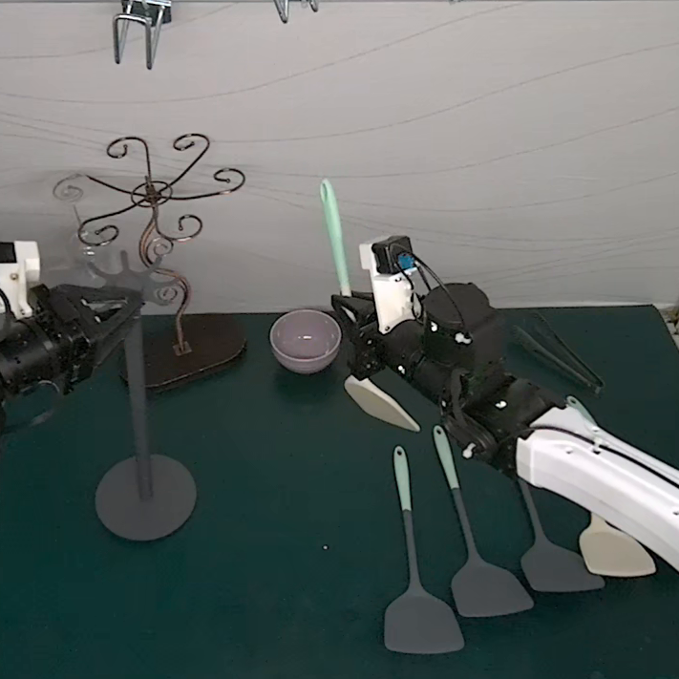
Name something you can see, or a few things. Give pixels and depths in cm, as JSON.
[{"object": "clear wine glass", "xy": [70, 188], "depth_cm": 93.7}, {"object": "metal kitchen tongs", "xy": [596, 383], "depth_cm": 114.3}]
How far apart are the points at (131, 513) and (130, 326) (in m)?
0.39
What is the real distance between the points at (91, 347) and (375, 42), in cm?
55.8
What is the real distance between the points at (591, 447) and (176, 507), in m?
0.61
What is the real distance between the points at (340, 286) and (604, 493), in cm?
35.6
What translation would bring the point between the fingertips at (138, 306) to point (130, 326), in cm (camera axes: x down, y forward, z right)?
2.0, 0.1, -0.9
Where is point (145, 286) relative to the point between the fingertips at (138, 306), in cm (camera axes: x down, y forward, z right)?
-2.1, 0.9, 0.4
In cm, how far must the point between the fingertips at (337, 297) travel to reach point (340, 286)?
2.4
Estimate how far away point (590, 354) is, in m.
1.17
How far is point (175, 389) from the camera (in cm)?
110.7
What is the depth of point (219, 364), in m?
1.12
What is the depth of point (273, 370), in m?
1.16
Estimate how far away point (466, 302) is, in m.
0.62
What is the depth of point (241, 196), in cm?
91.0
